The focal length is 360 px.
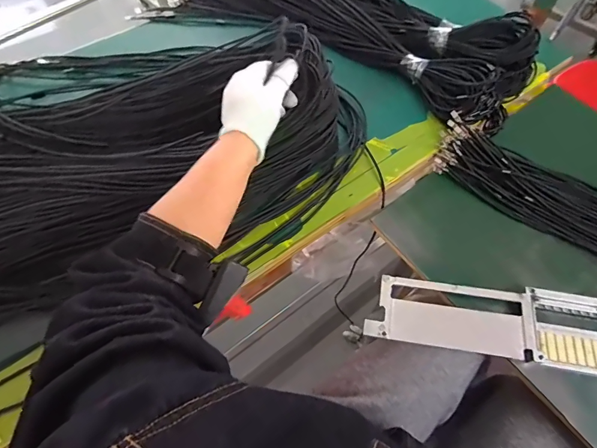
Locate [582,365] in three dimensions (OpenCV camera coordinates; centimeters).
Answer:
(36.1, 17.9, 43.8)

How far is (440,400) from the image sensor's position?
0.472 m

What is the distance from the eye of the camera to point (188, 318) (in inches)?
13.03

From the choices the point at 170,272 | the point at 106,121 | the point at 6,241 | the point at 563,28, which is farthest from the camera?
the point at 563,28

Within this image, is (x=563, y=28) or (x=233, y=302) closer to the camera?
(x=233, y=302)

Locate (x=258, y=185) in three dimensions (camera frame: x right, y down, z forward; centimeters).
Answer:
(-5.7, -5.6, 53.8)

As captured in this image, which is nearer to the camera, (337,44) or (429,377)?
(429,377)

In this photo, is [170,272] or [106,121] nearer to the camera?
[170,272]

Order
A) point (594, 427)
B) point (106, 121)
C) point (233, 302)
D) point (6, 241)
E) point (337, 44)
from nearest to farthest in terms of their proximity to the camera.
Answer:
point (594, 427) < point (6, 241) < point (106, 121) < point (337, 44) < point (233, 302)

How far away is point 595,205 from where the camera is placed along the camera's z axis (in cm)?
53.3

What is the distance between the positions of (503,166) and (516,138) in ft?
1.448

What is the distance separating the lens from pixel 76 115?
55.1 cm

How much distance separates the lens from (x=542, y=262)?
0.514 m

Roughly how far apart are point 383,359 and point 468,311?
13.4 centimetres

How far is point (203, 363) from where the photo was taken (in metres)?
0.282

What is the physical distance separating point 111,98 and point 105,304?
1.298 ft

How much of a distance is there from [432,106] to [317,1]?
30.5cm

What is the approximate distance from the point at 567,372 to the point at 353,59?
61.2cm

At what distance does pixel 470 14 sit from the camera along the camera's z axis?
80.6 centimetres

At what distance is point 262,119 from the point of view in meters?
0.422

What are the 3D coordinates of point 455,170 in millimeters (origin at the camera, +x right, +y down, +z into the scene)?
(256, -87, 577)

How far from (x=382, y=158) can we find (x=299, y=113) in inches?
6.86

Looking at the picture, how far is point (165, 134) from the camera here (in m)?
0.604
